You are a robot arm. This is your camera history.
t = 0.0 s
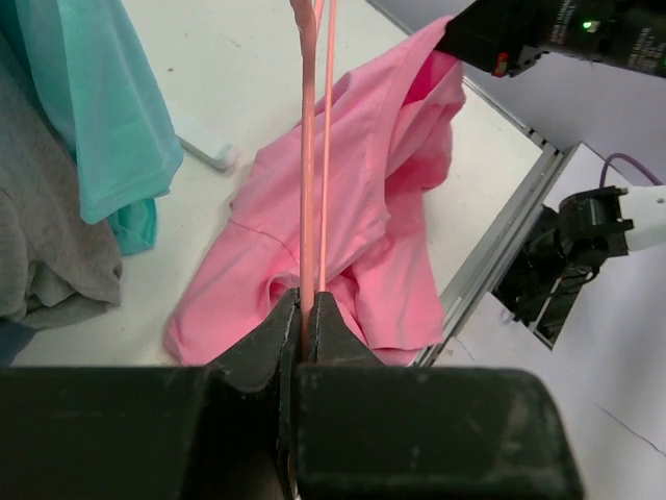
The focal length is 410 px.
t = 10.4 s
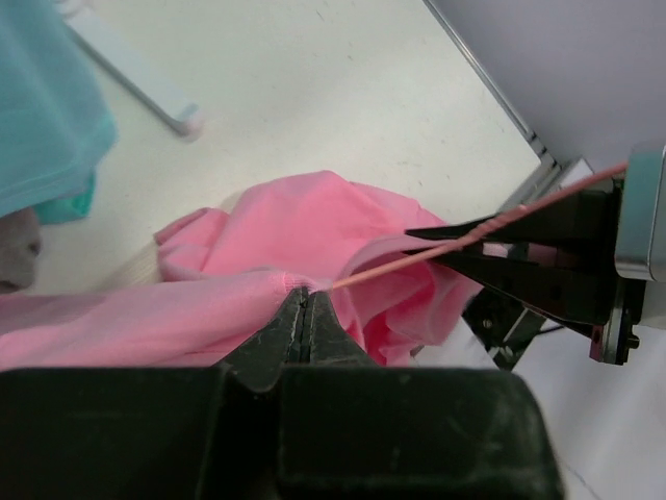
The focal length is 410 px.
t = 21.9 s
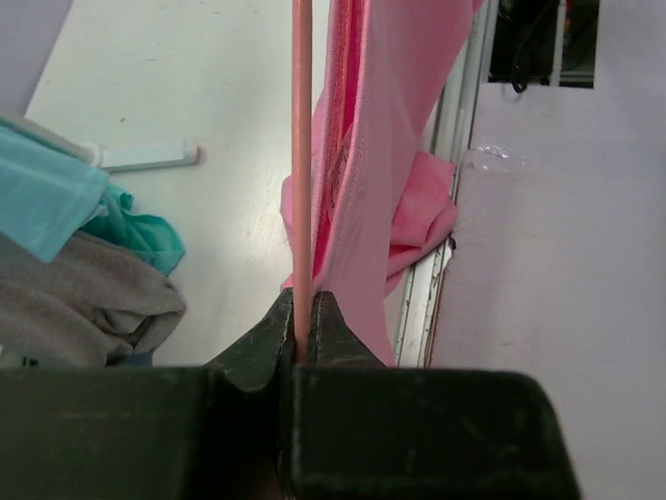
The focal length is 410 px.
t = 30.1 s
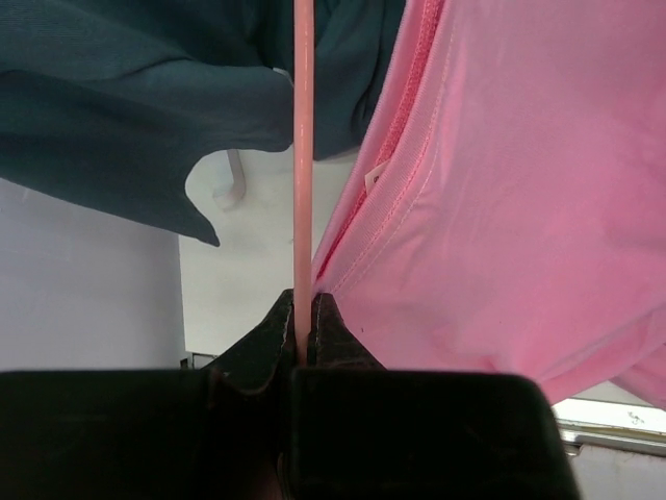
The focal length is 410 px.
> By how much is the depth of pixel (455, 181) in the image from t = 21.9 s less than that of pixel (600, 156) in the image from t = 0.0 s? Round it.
26 centimetres
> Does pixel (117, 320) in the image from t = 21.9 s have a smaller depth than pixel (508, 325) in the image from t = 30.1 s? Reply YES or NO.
NO
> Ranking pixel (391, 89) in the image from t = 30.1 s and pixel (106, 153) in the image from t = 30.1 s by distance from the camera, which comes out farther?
pixel (106, 153) in the image from t = 30.1 s
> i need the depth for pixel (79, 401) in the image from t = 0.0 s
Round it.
~3 centimetres
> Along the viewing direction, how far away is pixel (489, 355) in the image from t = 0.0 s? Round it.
~53 centimetres
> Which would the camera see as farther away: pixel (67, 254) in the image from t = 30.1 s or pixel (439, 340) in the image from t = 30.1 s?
pixel (67, 254) in the image from t = 30.1 s
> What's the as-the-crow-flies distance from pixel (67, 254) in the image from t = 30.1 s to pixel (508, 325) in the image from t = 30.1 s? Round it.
~40 centimetres
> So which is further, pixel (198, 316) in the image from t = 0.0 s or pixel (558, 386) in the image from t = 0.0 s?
pixel (558, 386) in the image from t = 0.0 s
